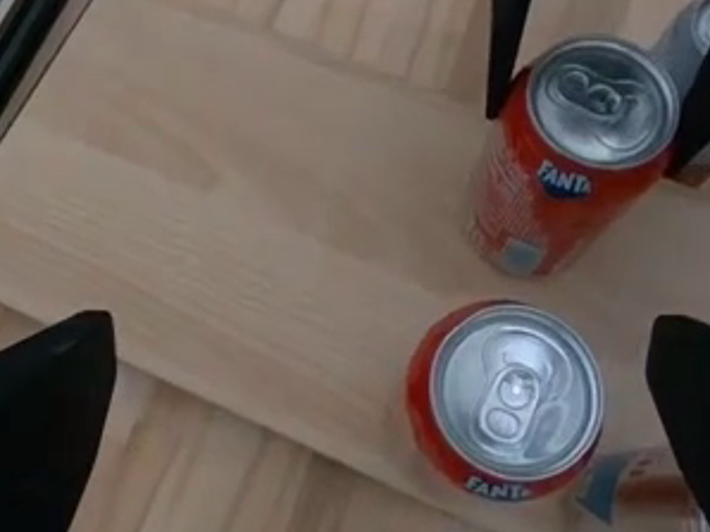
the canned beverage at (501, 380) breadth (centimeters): 6.2
